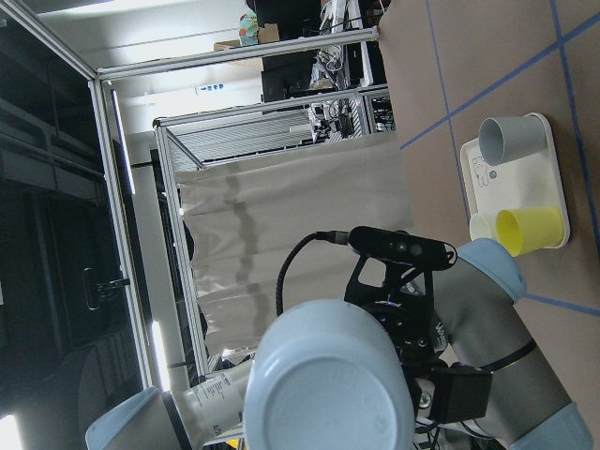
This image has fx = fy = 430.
> To grasp the cup at x=507, y=138, what opening width is needed (centimetres)? Format: JSON
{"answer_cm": 6.5}
